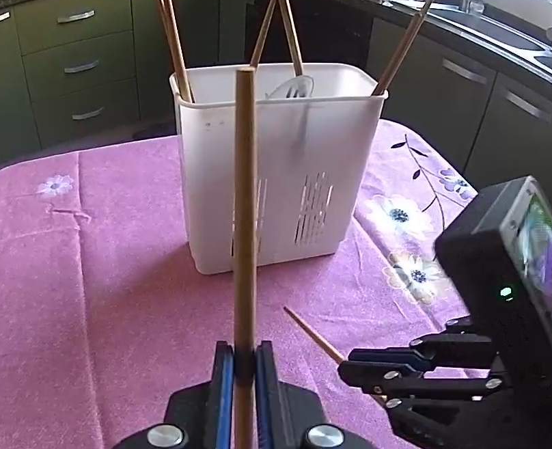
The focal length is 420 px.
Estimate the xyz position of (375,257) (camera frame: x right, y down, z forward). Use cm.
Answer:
(9.3, 3.0, 38.4)

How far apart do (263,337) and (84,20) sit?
1575 millimetres

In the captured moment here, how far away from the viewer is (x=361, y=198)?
0.451 metres

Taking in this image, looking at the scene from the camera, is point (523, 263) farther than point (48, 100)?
No

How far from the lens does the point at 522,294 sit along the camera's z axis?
0.127 metres

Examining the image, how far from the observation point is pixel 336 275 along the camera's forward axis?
0.364m

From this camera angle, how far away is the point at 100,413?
0.245m

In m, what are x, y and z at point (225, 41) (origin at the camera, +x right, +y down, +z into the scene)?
(-0.214, -0.821, 1.747)

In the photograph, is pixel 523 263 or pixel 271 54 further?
pixel 271 54

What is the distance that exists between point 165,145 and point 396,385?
1.302 feet

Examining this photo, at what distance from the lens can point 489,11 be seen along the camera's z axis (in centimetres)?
123.2

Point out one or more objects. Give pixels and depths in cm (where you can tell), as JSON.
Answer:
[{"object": "wooden chopstick", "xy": [244, 242]}, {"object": "pale slotted utensil", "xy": [294, 87]}, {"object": "white utensil basket", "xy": [280, 215], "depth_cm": 32.4}]

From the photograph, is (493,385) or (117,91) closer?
(493,385)

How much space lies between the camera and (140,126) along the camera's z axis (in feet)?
6.126

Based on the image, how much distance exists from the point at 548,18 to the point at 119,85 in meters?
1.697

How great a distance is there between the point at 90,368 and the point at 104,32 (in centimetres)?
158.7

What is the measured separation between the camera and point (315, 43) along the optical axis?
50.42 inches

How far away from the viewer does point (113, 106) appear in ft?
5.624
